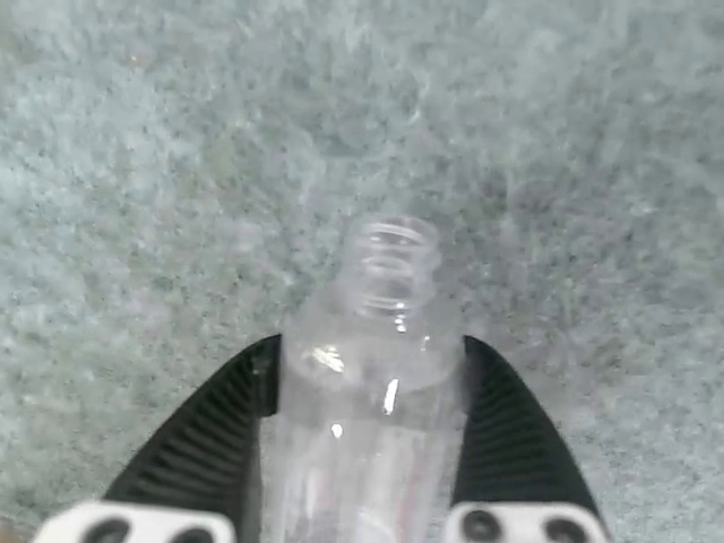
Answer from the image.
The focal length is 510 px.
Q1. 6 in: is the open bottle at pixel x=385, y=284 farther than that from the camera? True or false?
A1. false

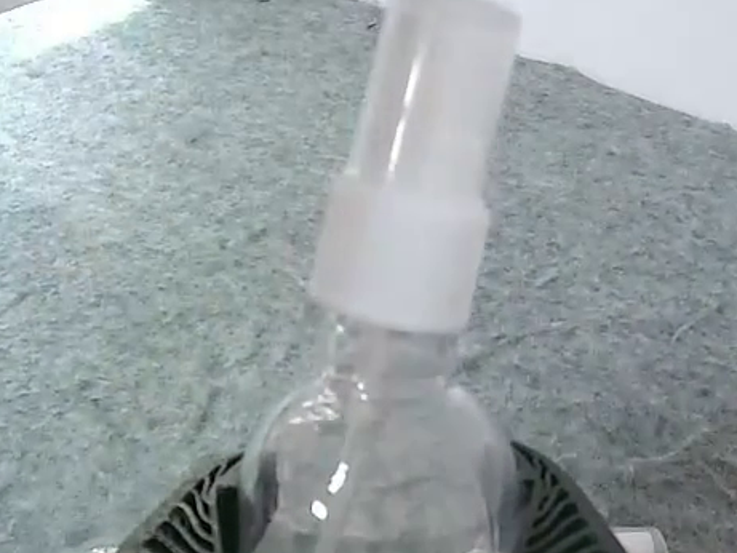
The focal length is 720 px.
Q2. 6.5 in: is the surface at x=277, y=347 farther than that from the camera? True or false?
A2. true

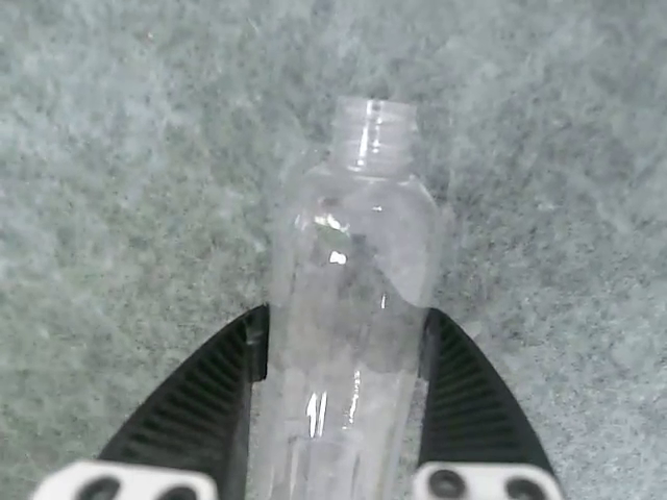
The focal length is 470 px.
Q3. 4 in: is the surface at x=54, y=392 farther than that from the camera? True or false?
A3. true

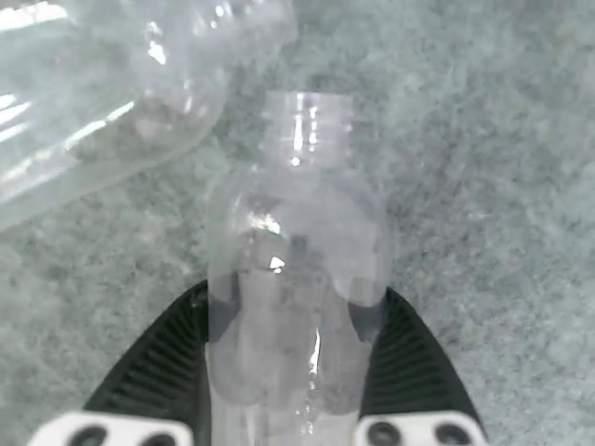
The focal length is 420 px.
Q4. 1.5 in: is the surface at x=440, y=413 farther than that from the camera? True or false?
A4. true

